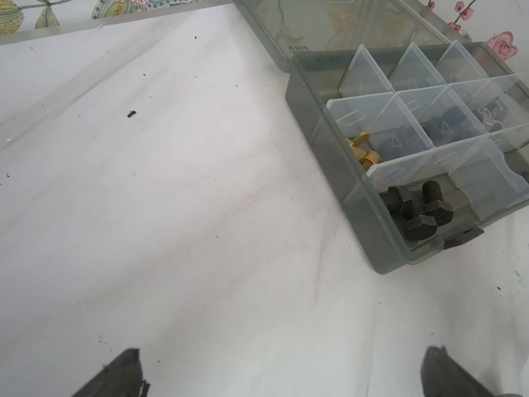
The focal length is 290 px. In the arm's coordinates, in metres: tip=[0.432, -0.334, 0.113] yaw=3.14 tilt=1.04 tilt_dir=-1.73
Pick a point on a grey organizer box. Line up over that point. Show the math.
Grey organizer box: pixel (438, 99)
Where the gripper would land: (242, 376)
Gap right in the picture ≈ 0.179 m
Gap up in the picture ≈ 0.231 m
Picture right, in the arm's axes = (cos(yaw), sin(yaw)) = (cos(3.14), sin(3.14)) = (-1.000, 0.002)
Picture up, in the arm's axes = (-sin(yaw), cos(yaw)) = (-0.002, -1.000)
Move = gap right × picture right + gap up × picture up = 0.179 × (-1.000, 0.002) + 0.231 × (-0.002, -1.000) = (-0.179, -0.231) m
New position = tip + move = (0.432, -0.334) + (-0.179, -0.231) = (0.253, -0.565) m
Distance to move = √((-0.179)² + (-0.231)²) = 0.292 m
Lined up to begin with (within 0.02 m)? 0.292 ≥ 0.02, so no
